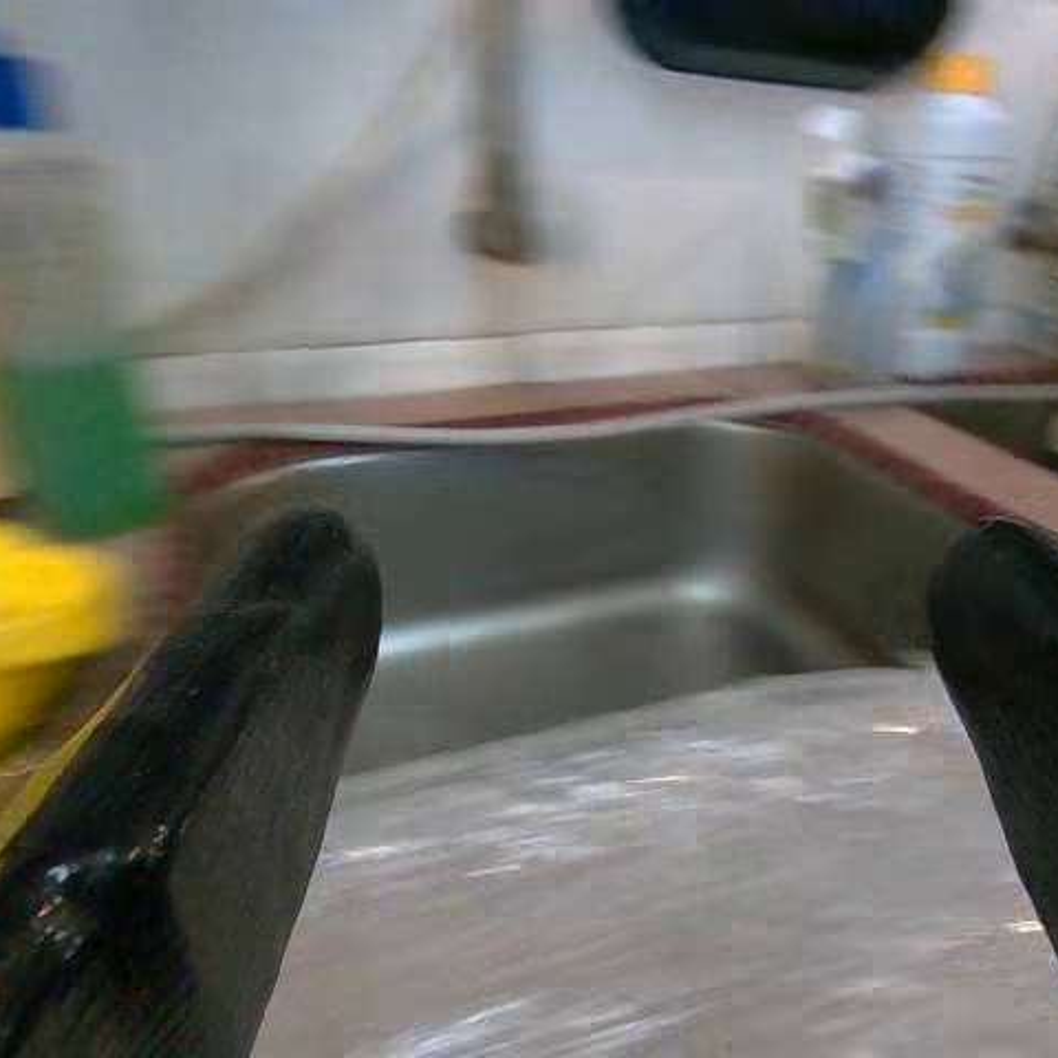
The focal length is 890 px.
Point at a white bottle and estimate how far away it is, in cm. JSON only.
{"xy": [951, 148], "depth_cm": 61.8}
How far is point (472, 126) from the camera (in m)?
0.558
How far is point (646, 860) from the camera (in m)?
0.221
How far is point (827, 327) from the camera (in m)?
0.623
